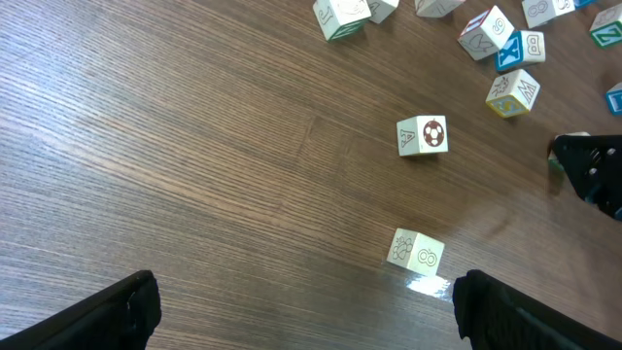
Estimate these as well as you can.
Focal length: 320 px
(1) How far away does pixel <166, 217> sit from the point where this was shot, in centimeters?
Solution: About 21.7 centimeters
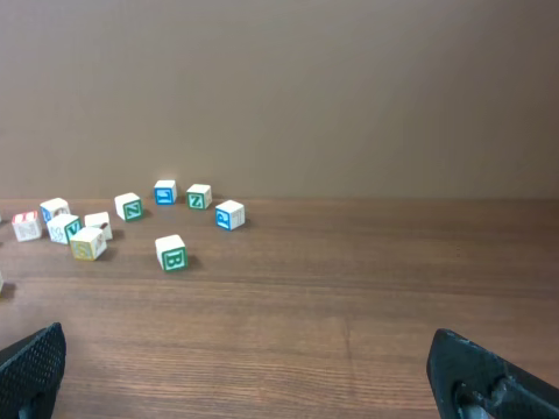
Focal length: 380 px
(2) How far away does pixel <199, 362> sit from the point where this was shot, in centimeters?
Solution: About 31.9 centimeters
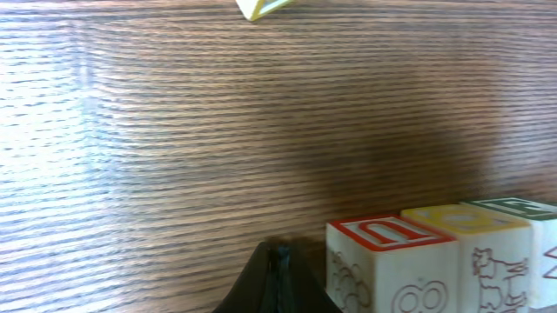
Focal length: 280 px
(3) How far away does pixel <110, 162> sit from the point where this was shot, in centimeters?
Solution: About 8.4 centimeters
